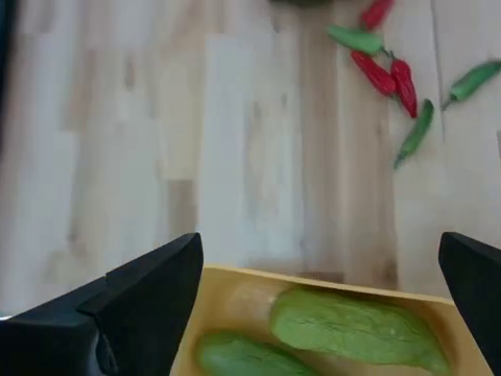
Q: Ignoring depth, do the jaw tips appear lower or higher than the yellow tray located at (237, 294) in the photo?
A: In the photo, the jaw tips appear higher than the yellow tray located at (237, 294).
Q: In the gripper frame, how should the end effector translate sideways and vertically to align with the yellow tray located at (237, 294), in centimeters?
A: Move 5.5cm to the left and 12.4cm down.
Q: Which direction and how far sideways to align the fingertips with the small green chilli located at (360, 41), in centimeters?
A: I'd say 5.2cm to the right.
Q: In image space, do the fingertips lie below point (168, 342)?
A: No.
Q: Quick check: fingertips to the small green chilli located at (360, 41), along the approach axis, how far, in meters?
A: Around 0.236m forward.
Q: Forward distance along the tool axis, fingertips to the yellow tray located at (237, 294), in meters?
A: Around 0.143m forward.
